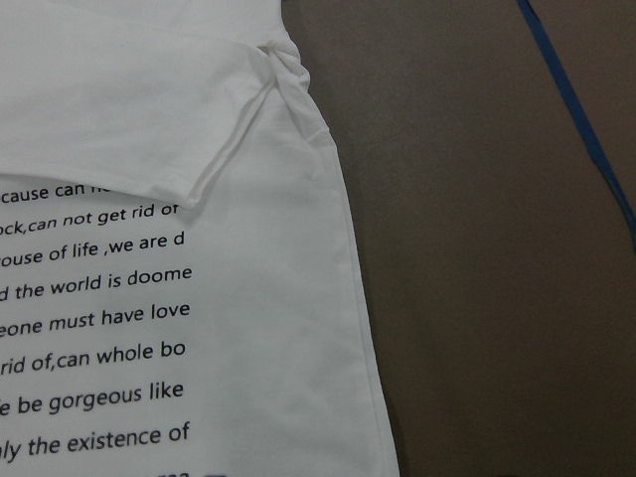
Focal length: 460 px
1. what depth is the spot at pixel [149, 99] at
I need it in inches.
12.8in.
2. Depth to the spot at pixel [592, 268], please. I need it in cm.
26.6cm.
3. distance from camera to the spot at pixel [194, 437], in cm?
24.4cm.
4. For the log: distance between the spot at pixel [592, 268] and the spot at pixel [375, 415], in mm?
152mm.
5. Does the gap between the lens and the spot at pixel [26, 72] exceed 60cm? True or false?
False.
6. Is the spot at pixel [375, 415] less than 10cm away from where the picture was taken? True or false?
False.
